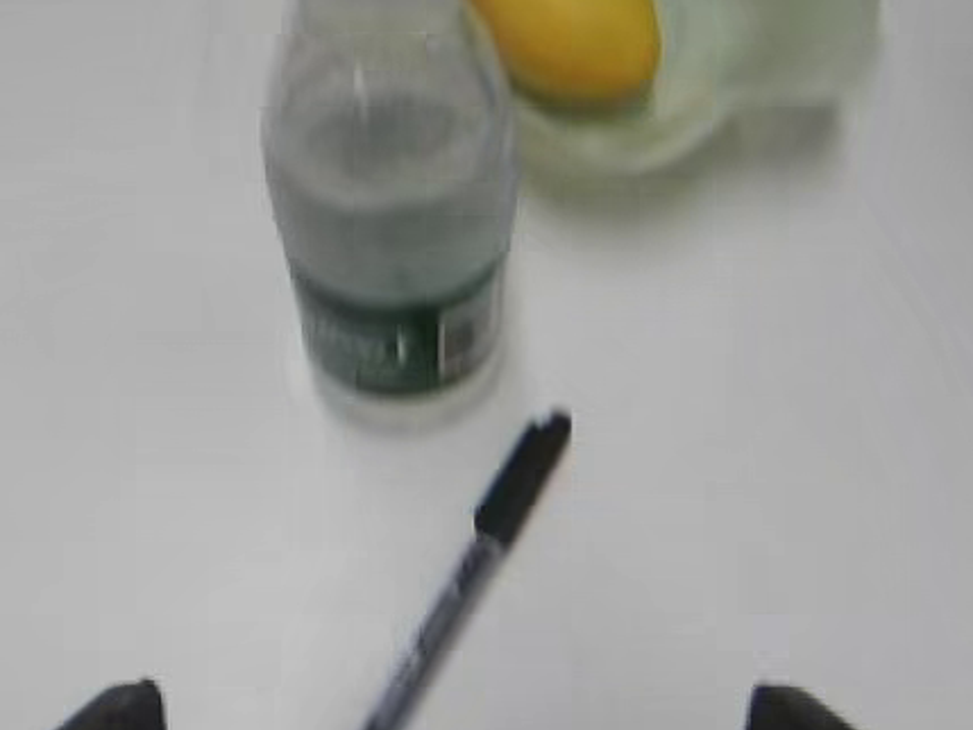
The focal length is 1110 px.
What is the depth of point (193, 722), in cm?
29.7
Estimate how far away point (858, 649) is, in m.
0.305
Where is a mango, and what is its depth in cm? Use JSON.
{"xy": [570, 23], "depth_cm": 34.4}
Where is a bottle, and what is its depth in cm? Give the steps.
Location: (388, 114)
Endpoints: (270, 191), (513, 165)
Apparent size = √((513 − 270)² + (191 − 165)²) = 244 px
Physical size ≈ 5.4 cm
Depth = focal length × physical size / apparent size = 1110 × 5.4 / 244 = 24.6 cm
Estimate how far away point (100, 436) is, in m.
0.333
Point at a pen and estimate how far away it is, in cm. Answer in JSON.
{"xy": [500, 518], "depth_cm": 31.1}
